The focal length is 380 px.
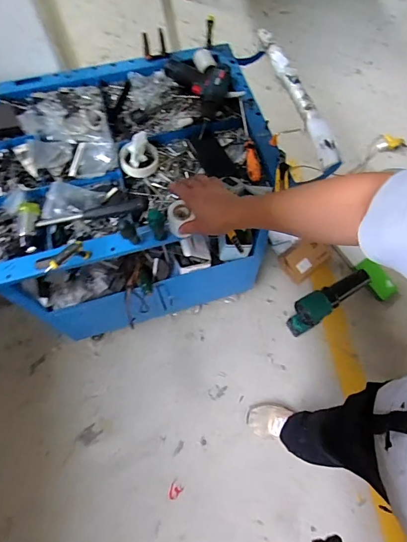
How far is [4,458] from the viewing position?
1.349 metres

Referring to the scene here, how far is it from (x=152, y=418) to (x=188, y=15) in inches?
87.30

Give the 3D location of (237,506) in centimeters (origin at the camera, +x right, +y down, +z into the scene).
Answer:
(11.6, 78.5, 130.9)

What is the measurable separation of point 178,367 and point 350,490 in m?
0.717

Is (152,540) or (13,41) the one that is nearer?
(13,41)

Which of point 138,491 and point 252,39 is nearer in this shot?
point 138,491

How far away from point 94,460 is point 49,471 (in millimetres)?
147

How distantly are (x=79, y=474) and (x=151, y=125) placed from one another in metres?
1.164

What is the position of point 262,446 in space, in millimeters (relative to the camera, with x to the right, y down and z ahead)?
(212, 617, 1365)

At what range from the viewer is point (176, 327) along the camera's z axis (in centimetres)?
151.1

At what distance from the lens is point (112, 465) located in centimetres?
134.8

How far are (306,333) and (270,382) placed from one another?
242mm

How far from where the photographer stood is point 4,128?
3.102 ft

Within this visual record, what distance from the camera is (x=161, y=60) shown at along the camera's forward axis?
1.008 m

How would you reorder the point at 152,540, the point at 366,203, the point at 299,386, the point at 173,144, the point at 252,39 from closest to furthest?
the point at 366,203, the point at 173,144, the point at 152,540, the point at 299,386, the point at 252,39

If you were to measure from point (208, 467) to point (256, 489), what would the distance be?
17.7cm

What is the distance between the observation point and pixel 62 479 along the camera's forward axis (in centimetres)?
134.5

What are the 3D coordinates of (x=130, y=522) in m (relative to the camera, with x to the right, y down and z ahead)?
(-0.231, 0.810, 1.288)

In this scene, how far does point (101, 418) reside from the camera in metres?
1.397

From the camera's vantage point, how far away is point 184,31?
2246mm

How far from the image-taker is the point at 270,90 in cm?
196.6

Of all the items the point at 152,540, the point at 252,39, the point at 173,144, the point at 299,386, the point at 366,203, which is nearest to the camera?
the point at 366,203

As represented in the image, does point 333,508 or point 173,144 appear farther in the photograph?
point 333,508
